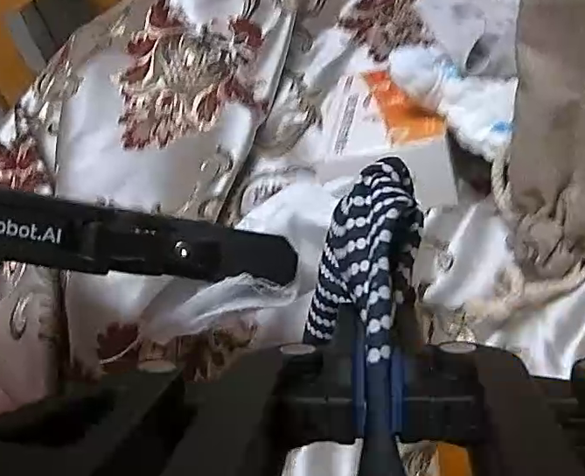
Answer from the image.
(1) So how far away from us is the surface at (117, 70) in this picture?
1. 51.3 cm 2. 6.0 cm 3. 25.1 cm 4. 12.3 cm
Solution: 1.
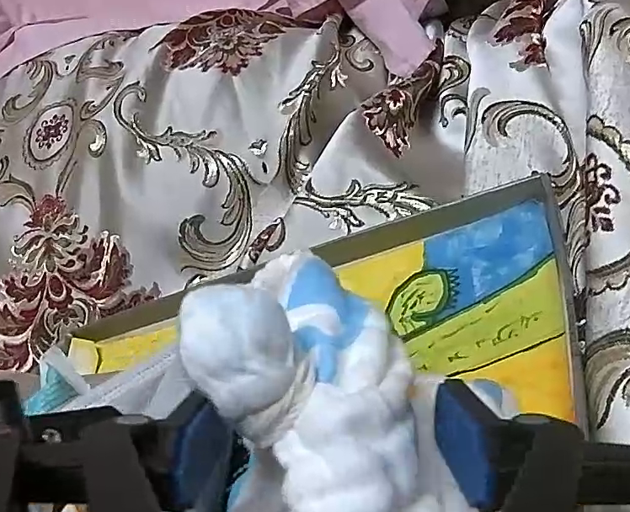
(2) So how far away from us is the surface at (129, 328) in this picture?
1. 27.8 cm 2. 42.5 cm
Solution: 2.
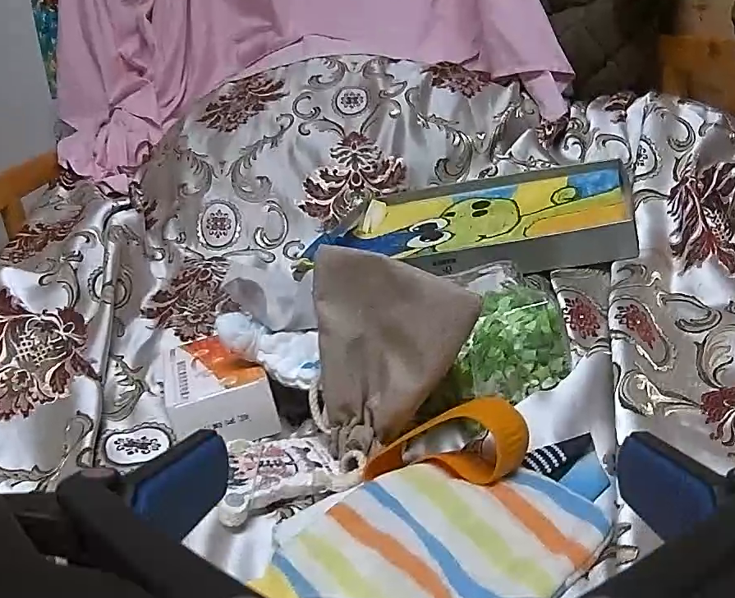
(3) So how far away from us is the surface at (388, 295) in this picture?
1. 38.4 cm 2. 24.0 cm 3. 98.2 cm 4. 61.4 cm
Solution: 1.
